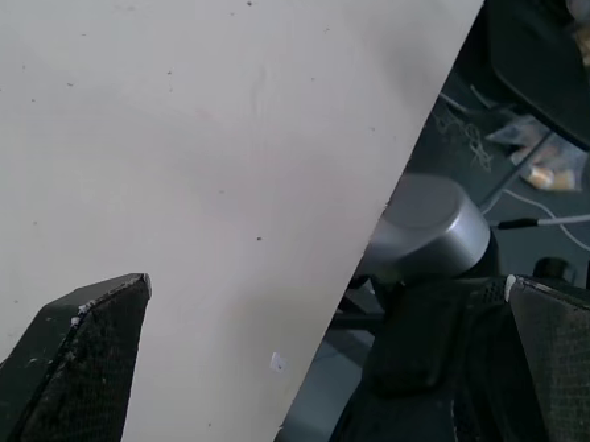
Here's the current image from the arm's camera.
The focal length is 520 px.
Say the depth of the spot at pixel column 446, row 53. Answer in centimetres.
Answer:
24.1 cm or so.
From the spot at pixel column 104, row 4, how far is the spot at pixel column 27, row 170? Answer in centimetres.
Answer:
I get 5.7 cm.
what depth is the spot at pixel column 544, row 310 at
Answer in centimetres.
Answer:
Roughly 8.9 cm from the viewpoint.
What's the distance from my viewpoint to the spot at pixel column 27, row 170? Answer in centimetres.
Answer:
Around 11.6 cm.
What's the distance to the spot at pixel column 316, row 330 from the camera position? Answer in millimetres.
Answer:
The spot at pixel column 316, row 330 sits about 145 mm away.
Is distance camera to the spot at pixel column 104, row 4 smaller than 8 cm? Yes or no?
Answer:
no
